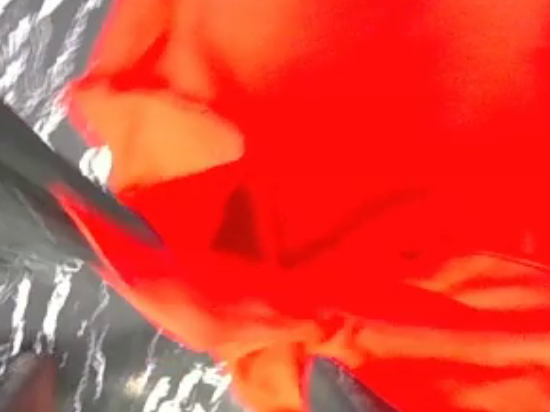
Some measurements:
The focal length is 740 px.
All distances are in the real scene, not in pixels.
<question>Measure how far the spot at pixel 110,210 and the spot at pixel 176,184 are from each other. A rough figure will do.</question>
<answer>It's about 0.27 metres.</answer>
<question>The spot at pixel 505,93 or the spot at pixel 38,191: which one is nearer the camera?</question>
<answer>That's the spot at pixel 38,191.</answer>
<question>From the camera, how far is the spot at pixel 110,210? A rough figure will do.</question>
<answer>The camera is 0.18 metres from the spot at pixel 110,210.</answer>
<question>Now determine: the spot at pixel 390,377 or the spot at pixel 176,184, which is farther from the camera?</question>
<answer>The farther one is the spot at pixel 176,184.</answer>
